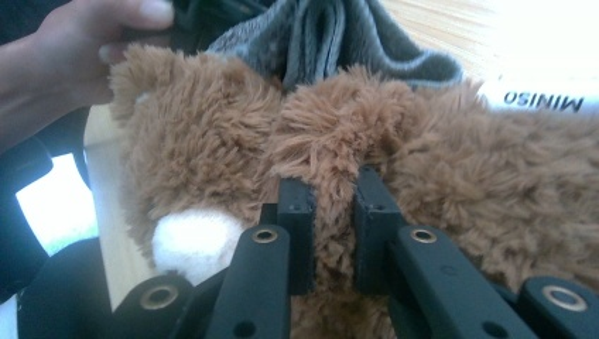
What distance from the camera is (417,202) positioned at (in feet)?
0.304

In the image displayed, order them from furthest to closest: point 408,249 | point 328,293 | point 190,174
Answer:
1. point 190,174
2. point 328,293
3. point 408,249

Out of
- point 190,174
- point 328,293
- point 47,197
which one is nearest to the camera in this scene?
point 328,293

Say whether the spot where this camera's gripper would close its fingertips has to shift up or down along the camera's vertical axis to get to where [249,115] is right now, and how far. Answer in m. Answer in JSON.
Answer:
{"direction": "up", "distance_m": 0.028}

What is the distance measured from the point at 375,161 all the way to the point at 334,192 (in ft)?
0.066

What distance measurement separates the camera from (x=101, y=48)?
0.189 m

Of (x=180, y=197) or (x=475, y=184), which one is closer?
(x=475, y=184)

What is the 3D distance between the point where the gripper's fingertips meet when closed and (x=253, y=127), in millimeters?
36

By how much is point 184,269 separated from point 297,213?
50 millimetres

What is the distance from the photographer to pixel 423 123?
10.1 centimetres

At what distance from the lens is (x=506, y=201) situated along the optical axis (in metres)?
0.089

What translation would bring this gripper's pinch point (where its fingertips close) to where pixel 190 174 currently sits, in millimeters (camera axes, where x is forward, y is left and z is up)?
(5, 50, 4)

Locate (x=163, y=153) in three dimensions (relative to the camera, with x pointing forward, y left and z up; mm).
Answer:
(121, 54, 6)

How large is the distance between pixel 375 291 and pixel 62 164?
383 millimetres

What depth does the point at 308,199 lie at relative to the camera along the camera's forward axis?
0.085 m

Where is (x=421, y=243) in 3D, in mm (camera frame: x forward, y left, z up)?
(70, -28, -17)

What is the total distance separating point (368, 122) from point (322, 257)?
0.143ft

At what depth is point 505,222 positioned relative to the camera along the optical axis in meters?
0.088

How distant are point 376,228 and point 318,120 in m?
0.039

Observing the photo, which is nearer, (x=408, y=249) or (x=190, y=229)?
(x=408, y=249)

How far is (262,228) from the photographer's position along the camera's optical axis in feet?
0.251

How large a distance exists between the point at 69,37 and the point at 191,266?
174 mm

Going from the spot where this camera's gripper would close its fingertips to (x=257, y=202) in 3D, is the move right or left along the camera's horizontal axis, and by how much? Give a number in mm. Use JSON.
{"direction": "left", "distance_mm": 23}

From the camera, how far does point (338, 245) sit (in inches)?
3.42

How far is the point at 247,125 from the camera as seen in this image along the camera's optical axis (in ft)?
0.393

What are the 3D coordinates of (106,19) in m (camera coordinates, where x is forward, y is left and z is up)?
(0.173, 0.109, 0.085)

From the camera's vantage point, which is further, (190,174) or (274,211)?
(190,174)
